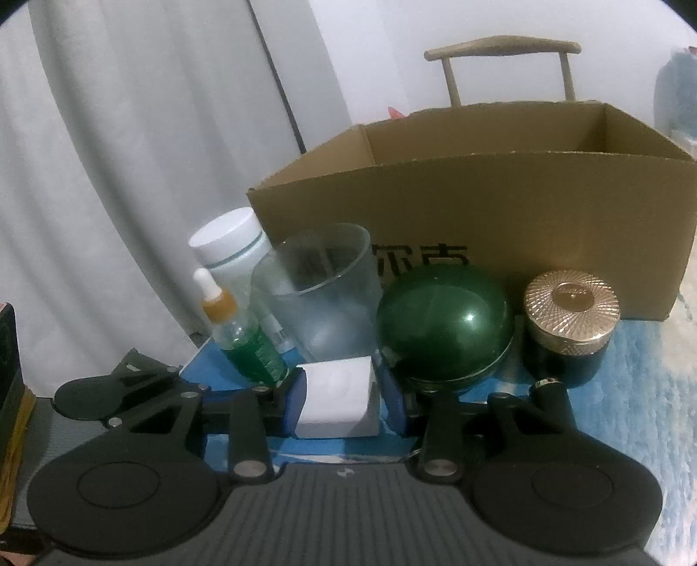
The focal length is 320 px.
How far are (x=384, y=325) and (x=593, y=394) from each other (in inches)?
5.20

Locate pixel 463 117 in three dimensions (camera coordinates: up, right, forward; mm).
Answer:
(207, 134, 318)

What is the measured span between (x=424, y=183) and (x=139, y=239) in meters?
1.01

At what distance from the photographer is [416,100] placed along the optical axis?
1.49 m

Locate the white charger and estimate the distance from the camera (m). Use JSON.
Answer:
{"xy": [338, 403], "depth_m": 0.157}

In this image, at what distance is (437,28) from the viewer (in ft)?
3.74

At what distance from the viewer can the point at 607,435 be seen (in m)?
0.12

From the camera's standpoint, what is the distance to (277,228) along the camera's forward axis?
0.833ft

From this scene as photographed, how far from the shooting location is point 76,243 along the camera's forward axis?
70.7 cm

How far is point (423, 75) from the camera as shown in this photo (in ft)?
4.48

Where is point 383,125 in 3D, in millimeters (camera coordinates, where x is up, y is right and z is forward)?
(215, 45, 365)

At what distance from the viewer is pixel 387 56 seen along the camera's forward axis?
129.1 centimetres

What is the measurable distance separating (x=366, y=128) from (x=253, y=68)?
1.11 m

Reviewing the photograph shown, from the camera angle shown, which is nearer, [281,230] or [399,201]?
[399,201]

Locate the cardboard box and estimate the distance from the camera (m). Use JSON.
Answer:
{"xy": [501, 209], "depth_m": 0.168}

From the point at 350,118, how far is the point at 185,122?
627 millimetres

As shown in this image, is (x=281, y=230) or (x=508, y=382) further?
(x=281, y=230)

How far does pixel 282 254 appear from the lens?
22.4 cm

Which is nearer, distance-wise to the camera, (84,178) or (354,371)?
(354,371)
